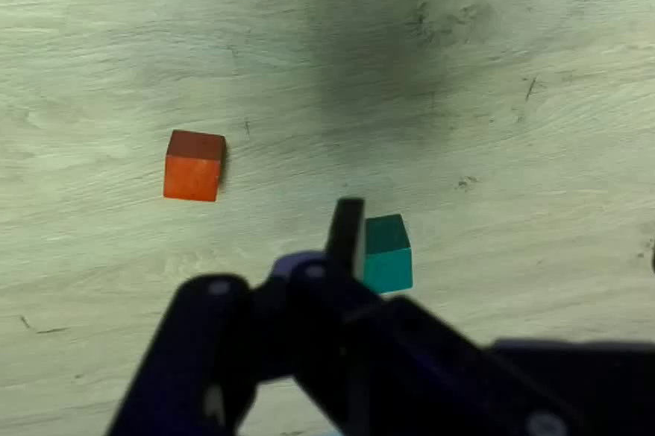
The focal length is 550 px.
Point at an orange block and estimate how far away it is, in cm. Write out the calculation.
Pixel: (193, 165)
Edges: (192, 200), (198, 133)
Span in pixels = √((198 − 192)² + (200 − 133)²) = 67 px
True span ≈ 5.4 cm
Distance = focal length × true span / span in pixels = 550 × 5.4 / 67 = 44.3 cm
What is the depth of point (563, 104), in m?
0.485
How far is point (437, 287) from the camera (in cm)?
57.7
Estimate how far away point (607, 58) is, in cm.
46.9
